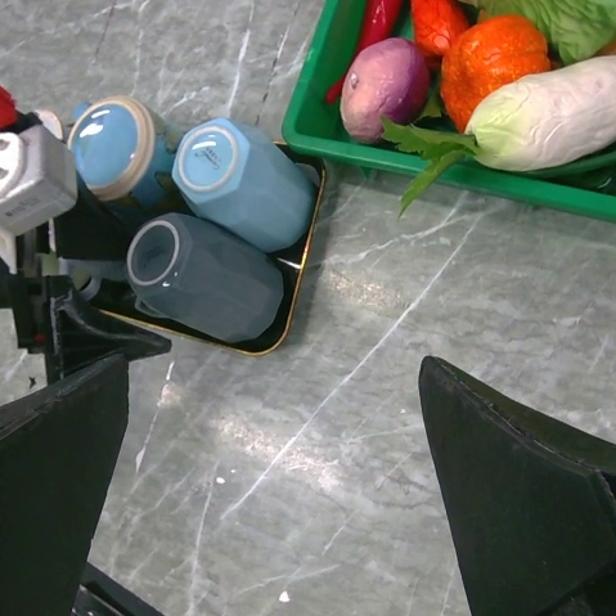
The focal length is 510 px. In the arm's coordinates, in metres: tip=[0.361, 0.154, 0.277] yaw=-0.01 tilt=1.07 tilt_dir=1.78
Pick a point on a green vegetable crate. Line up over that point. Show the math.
Green vegetable crate: pixel (311, 129)
Going straight down, the gripper lands at: (416, 378)
Gap right in the picture ≈ -0.067 m
Gap up in the picture ≈ 0.195 m
Picture right, in the arm's axes = (cos(yaw), sin(yaw)) = (cos(-0.01), sin(-0.01)) = (1.000, -0.010)
Picture up, in the arm's axes = (-sin(yaw), cos(yaw)) = (0.010, 1.000)
Move = gap right * picture right + gap up * picture up = -0.067 * (1.000, -0.010) + 0.195 * (0.010, 1.000) = (-0.065, 0.196) m
New position = tip + move = (0.361, 0.154) + (-0.065, 0.196) = (0.296, 0.350) m
Length of the move = sqrt((-0.065)^2 + 0.196^2) = 0.206 m
Lined up before the move (within 0.02 m)? 0.206 >= 0.02, so no
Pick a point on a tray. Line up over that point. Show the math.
Tray: pixel (115, 298)
Going straight down, the gripper lands at: (416, 378)
Gap right in the picture ≈ -0.288 m
Gap up in the picture ≈ 0.078 m
Picture right, in the arm's axes = (cos(yaw), sin(yaw)) = (cos(-0.01), sin(-0.01)) = (1.000, -0.010)
Picture up, in the arm's axes = (-sin(yaw), cos(yaw)) = (0.010, 1.000)
Move = gap right * picture right + gap up * picture up = -0.288 * (1.000, -0.010) + 0.078 * (0.010, 1.000) = (-0.287, 0.081) m
New position = tip + move = (0.361, 0.154) + (-0.287, 0.081) = (0.074, 0.235) m
Length of the move = sqrt((-0.287)^2 + 0.081^2) = 0.298 m
Lined up before the move (within 0.02 m)? 0.298 >= 0.02, so no
